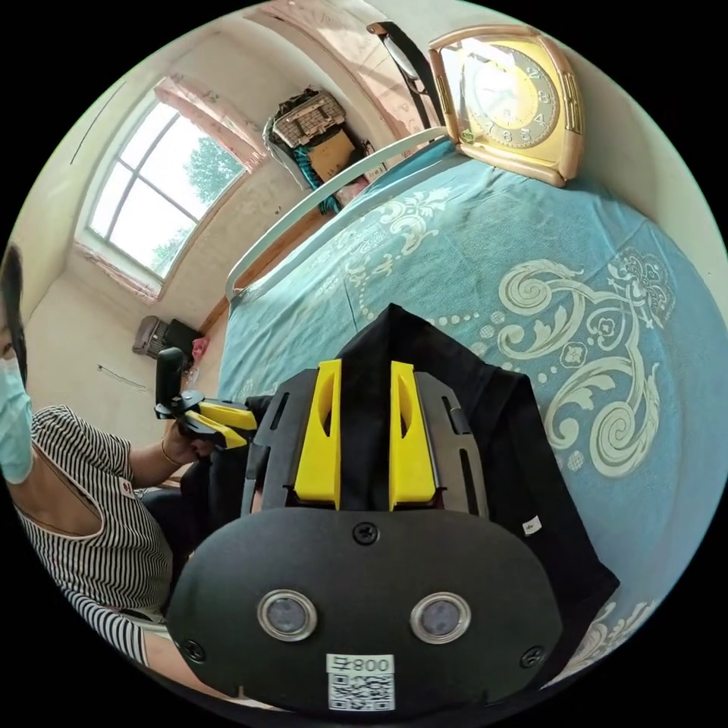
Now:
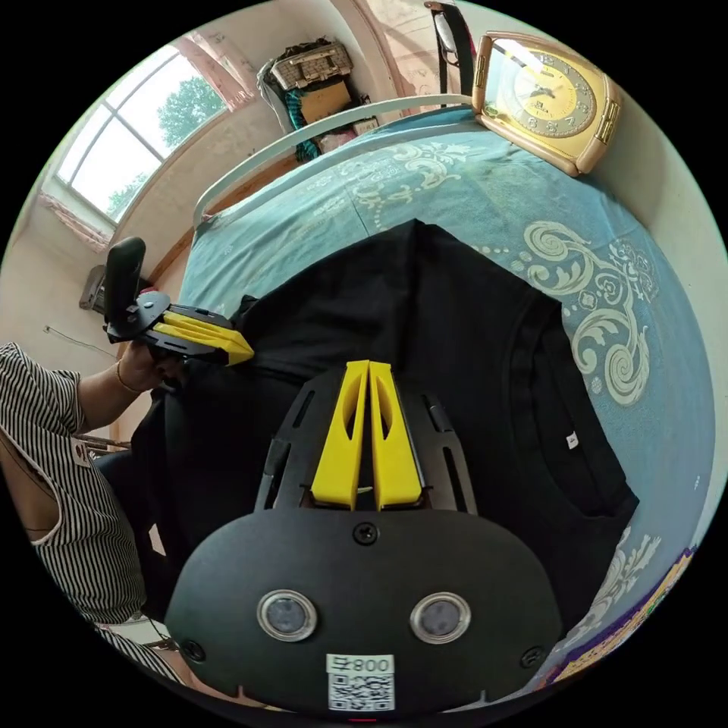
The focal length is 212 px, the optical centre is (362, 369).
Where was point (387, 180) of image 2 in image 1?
[373, 251]
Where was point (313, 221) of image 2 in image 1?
[315, 303]
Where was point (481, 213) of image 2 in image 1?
[454, 274]
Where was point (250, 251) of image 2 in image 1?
[270, 330]
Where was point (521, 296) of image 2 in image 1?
[474, 378]
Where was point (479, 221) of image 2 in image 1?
[452, 285]
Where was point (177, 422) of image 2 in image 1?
[219, 470]
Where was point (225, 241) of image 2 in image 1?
[253, 317]
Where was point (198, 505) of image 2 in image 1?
hidden
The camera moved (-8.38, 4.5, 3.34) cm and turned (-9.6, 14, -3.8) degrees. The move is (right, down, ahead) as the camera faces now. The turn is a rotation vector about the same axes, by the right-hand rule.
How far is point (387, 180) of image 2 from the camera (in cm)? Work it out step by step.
Same point in image 1: (373, 251)
Lens distortion: too large to triangulate
Depth by eye: about 26.4 cm
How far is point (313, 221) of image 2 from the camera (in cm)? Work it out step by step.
Same point in image 1: (315, 303)
Lens distortion: too large to triangulate
Depth by eye: about 28.1 cm
